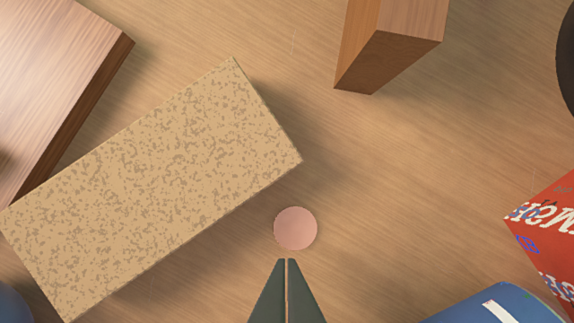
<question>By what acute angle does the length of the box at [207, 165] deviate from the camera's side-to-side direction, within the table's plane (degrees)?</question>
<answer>35</answer>
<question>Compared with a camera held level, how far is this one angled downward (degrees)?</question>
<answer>88</answer>
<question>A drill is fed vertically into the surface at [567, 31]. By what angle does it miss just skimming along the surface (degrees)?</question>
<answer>4</answer>
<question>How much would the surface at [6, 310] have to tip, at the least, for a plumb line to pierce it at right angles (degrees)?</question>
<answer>88</answer>
